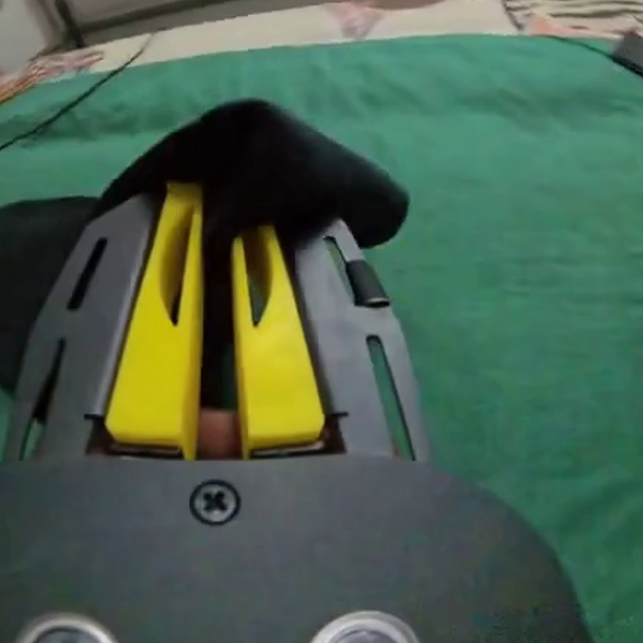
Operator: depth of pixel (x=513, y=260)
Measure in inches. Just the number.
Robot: 13.0
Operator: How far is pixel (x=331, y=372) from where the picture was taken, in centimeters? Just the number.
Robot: 7.6
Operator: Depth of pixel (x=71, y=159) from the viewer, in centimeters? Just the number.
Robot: 51.3
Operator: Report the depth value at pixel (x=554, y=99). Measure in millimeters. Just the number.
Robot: 411
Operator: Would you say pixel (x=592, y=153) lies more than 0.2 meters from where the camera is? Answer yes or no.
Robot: yes
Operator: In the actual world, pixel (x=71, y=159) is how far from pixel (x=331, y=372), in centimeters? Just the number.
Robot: 62.9
